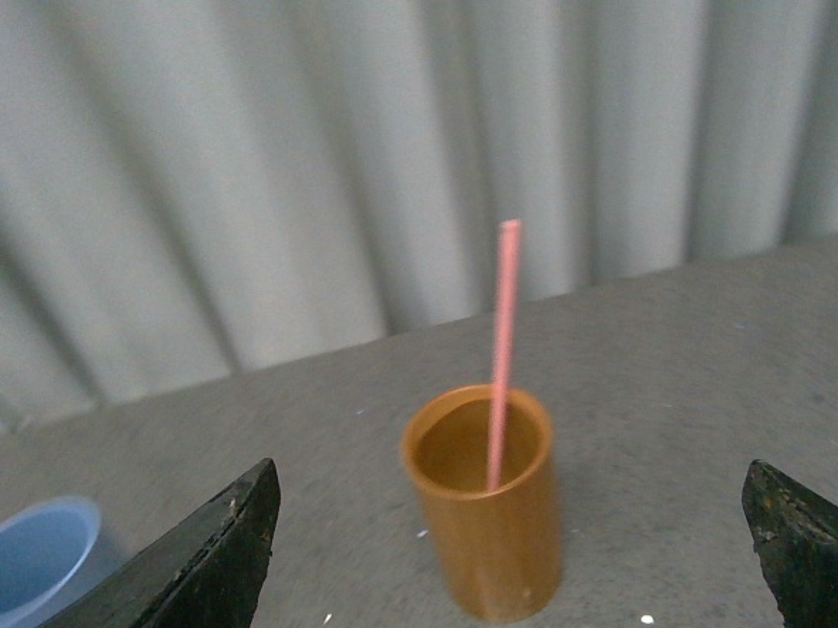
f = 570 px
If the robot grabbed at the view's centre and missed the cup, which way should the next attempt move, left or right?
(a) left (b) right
(a)
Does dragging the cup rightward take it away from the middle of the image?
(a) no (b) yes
(a)
